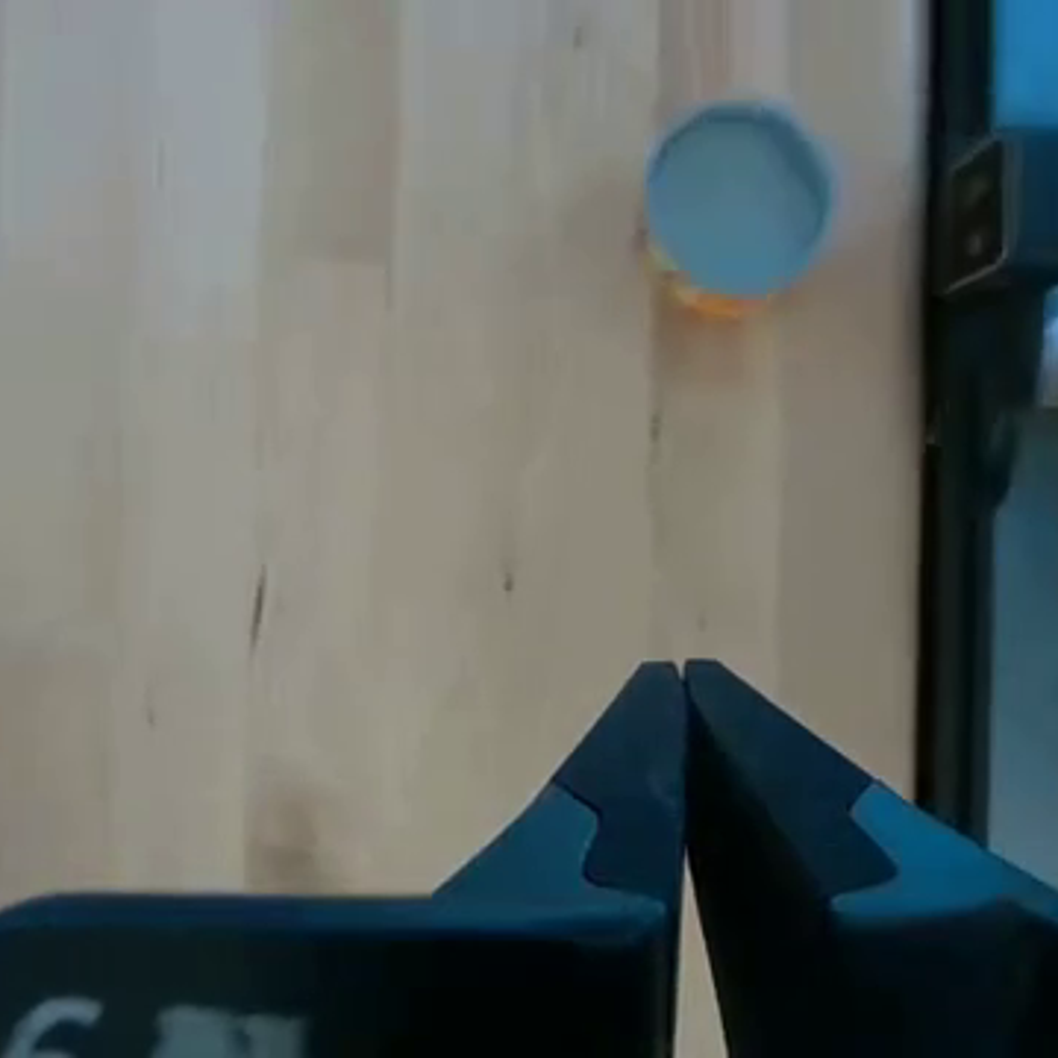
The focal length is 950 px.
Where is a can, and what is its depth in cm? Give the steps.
Position in the image: (739, 174)
Opposite edges: (645, 210), (833, 210)
Span in pixels = 833 - 645 = 188 px
True span ~ 6.3 cm
Depth = focal length * true span / span in pixels = 950 * 6.3 / 188 = 31.8 cm
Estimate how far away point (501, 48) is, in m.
0.345
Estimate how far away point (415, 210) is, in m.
0.343
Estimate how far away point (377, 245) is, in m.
0.343
